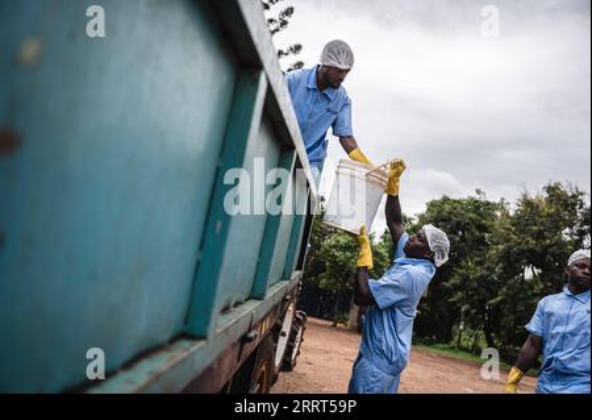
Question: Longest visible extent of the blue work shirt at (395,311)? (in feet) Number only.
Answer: 2.4

